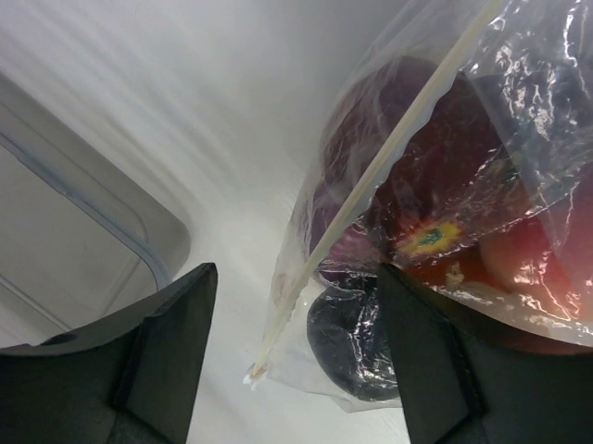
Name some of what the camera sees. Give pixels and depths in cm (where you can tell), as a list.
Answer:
- dark red fruit (435, 166): 13.3 cm
- white zip strip (371, 176)

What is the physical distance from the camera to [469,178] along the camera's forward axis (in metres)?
0.127

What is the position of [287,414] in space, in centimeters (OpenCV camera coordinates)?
(-1.3, 19.8, 37.7)

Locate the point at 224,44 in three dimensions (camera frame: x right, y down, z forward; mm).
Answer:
(-53, -128, 255)

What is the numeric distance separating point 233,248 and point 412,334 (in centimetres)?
22.7

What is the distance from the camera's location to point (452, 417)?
8.0 centimetres

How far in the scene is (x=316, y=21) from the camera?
0.778 ft

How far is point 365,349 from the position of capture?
0.176 meters

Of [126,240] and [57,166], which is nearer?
[126,240]

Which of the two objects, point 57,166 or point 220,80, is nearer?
point 220,80

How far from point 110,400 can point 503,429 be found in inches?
2.89

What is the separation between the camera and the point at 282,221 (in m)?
0.296

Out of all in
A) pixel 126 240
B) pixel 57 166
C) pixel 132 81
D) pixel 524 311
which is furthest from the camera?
pixel 57 166

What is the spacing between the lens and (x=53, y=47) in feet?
0.929

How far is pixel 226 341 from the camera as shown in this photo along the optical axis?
0.357 m

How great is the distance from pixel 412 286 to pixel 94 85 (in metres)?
0.296

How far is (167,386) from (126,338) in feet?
0.093

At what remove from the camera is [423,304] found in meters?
0.099
